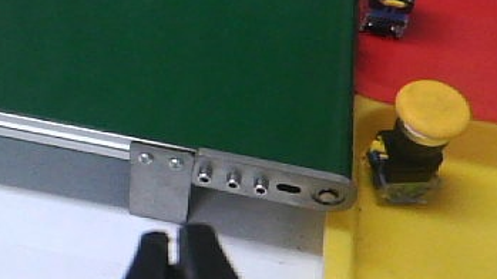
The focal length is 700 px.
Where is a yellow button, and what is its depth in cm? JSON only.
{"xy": [435, 111], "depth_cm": 36.1}
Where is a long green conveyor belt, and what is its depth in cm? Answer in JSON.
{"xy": [98, 44], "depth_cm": 39.0}
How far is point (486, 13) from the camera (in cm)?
52.4
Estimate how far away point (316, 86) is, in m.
0.380
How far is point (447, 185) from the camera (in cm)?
42.2
